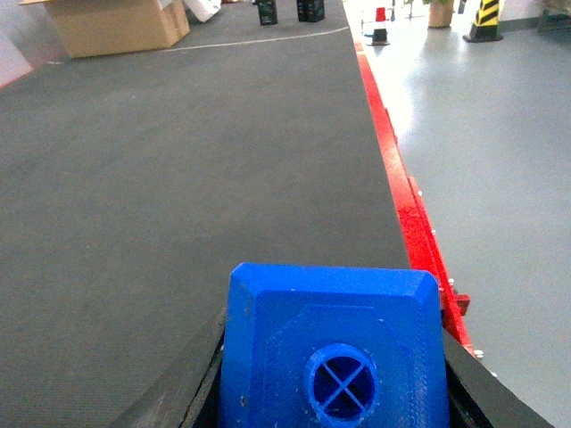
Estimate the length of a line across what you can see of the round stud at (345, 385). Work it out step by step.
Actual size ≈ 1.3 cm
Opposite edges: (303, 385), (377, 385)
Size in pixels = 377 - 303 = 74 px
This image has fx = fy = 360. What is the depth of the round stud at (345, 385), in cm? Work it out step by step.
Distance = focal length * actual size / size in pixels = 360 * 1.3 / 74 = 6.3 cm
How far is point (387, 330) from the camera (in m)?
0.068
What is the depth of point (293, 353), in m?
0.067
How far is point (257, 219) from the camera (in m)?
0.521
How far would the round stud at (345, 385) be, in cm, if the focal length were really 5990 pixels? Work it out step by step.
Distance = focal length * actual size / size in pixels = 5990 * 1.3 / 74 = 105.2 cm
